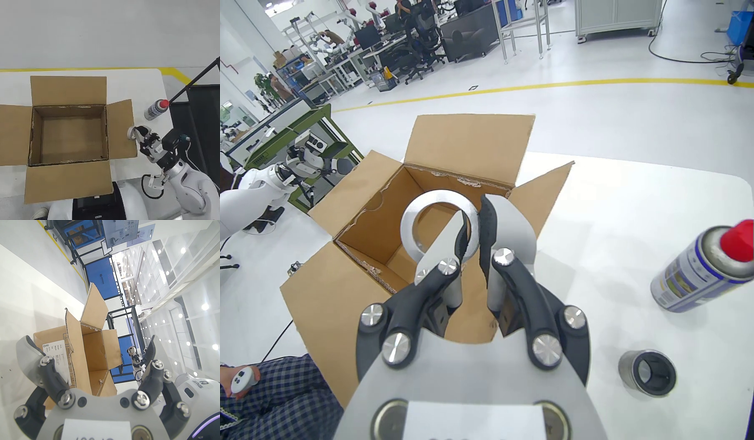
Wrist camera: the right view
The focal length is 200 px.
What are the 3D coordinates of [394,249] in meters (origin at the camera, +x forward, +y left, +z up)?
(0.524, 0.226, -0.103)

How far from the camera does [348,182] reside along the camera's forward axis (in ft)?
1.578

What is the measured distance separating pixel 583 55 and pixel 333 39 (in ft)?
15.272

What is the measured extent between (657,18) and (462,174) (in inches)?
128.62

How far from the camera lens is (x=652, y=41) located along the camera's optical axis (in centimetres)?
197.9

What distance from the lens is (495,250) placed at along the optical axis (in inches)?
3.80

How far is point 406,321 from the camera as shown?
2.55 inches

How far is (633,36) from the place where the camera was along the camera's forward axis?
216.9 cm

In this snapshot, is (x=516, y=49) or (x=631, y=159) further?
(x=516, y=49)

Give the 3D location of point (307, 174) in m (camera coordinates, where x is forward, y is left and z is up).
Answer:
(0.482, 0.432, 0.091)

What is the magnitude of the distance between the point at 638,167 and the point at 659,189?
2.86 inches

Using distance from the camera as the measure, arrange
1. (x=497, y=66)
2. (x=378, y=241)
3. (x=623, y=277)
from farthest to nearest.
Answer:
1. (x=497, y=66)
2. (x=378, y=241)
3. (x=623, y=277)

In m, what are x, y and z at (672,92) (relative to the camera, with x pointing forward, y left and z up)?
(1.445, -1.557, 0.953)

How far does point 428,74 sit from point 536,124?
2.902 meters

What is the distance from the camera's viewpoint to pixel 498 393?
49mm

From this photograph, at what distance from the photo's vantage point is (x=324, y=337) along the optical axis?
262 mm

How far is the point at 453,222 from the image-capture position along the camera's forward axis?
11.5cm

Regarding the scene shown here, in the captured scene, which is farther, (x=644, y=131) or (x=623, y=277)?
(x=644, y=131)

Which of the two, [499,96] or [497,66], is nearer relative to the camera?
[499,96]

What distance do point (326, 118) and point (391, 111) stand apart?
1.826 meters

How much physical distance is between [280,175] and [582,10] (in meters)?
3.343

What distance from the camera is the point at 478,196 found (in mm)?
404

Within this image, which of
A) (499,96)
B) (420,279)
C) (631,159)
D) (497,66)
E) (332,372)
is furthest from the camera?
(497,66)
